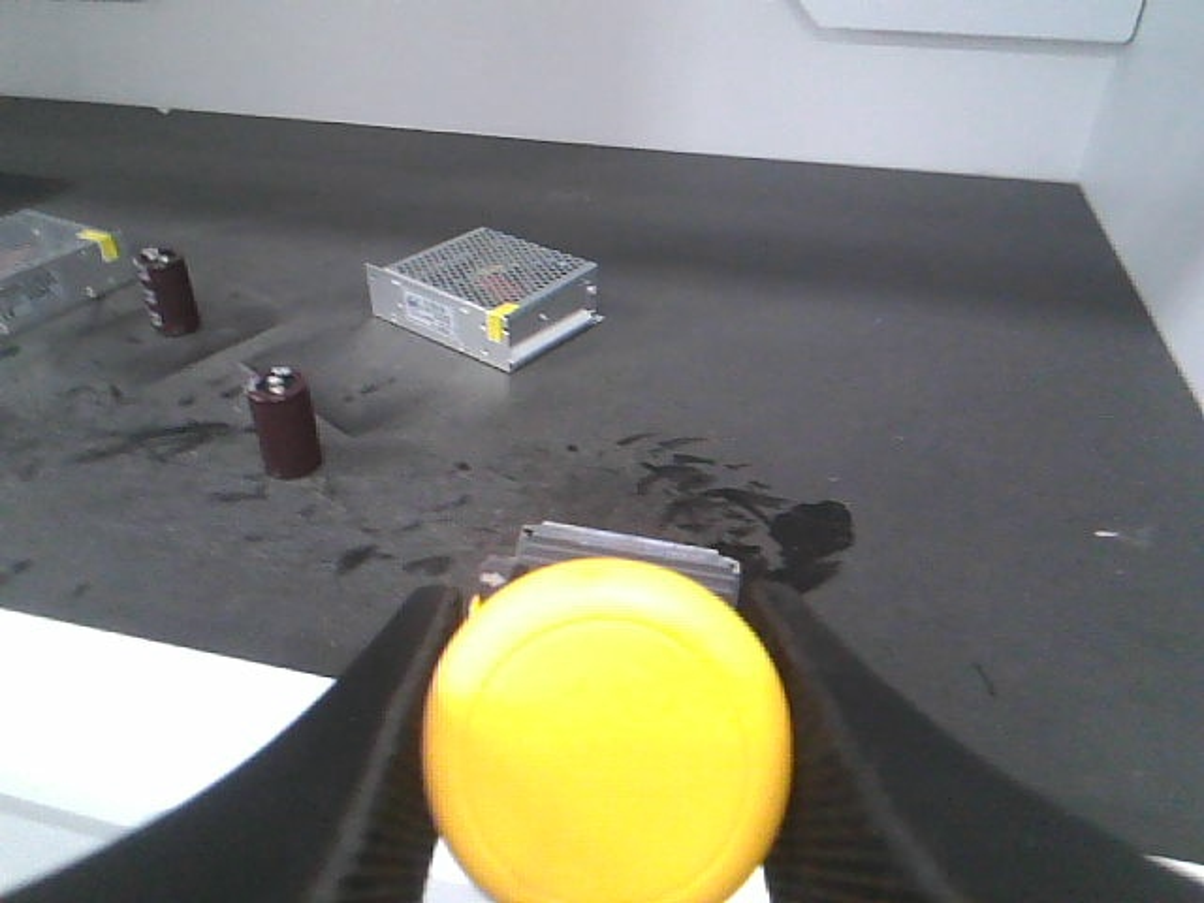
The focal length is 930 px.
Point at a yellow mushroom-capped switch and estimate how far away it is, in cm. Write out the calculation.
Location: (608, 725)
Opposite edges: (424, 730), (789, 730)
Size in the image = 789 - 424 = 365 px
Physical size ≈ 3.6 cm
Distance = focal length * physical size / size in the image = 930 * 3.6 / 365 = 9.2 cm
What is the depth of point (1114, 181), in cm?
78.5
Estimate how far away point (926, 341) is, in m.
0.624
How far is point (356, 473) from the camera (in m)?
0.491
